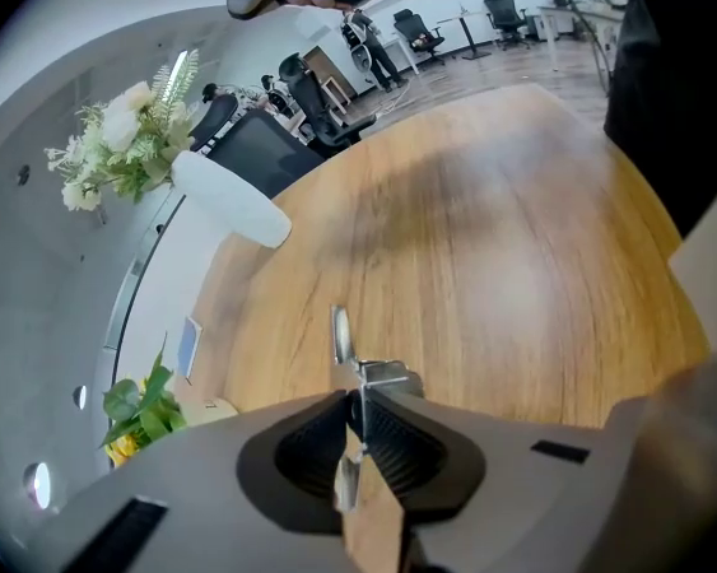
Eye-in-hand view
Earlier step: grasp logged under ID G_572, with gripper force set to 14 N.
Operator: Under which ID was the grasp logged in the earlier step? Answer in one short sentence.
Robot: The grasp was logged under ID G_572.
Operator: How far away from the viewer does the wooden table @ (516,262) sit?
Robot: Measured from the camera, the wooden table @ (516,262) is 0.113 metres away.
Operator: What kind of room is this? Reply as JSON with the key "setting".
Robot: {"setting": "office"}
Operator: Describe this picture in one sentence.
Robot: A gripper holds a shiny metal object over a wood-grain table, with white flowers in a white vase to the left and office chairs and people in the background.
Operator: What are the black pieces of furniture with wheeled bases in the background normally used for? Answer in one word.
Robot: Sitting
